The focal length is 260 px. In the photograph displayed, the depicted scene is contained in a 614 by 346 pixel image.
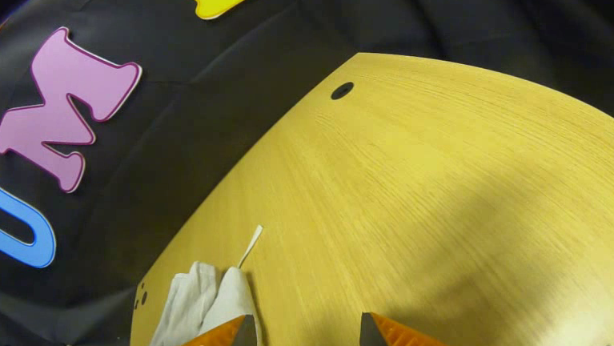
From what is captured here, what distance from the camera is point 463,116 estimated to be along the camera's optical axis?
0.237 metres

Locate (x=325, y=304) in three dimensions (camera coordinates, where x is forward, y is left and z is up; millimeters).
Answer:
(205, -18, -135)

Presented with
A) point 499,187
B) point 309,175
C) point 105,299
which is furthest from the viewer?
point 105,299

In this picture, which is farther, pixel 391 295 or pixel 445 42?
pixel 445 42

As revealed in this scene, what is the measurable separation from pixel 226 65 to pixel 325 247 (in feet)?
1.511

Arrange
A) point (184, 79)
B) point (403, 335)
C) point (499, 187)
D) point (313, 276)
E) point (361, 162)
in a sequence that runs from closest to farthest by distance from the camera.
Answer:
1. point (403, 335)
2. point (499, 187)
3. point (313, 276)
4. point (361, 162)
5. point (184, 79)

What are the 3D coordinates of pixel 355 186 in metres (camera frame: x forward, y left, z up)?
(0.287, -0.055, -0.016)

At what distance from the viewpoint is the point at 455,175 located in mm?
203

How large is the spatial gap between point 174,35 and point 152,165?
337 mm

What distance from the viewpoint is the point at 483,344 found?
0.099m

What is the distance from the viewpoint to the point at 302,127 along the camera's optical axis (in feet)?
1.634

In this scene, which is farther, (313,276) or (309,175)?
(309,175)

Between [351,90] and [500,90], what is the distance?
0.293 m

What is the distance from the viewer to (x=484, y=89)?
9.34 inches

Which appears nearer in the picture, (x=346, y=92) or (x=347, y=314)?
(x=347, y=314)

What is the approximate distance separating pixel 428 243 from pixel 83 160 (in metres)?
0.657

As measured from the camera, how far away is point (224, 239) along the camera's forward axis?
41.6 cm

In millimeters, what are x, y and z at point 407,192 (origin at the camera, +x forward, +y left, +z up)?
(231, -95, -19)

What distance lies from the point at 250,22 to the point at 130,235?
0.688 metres

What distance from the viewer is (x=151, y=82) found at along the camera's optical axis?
42.6cm

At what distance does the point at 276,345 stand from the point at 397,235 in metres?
0.172

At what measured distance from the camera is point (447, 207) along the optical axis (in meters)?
0.190

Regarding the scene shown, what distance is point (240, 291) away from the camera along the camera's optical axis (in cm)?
26.8
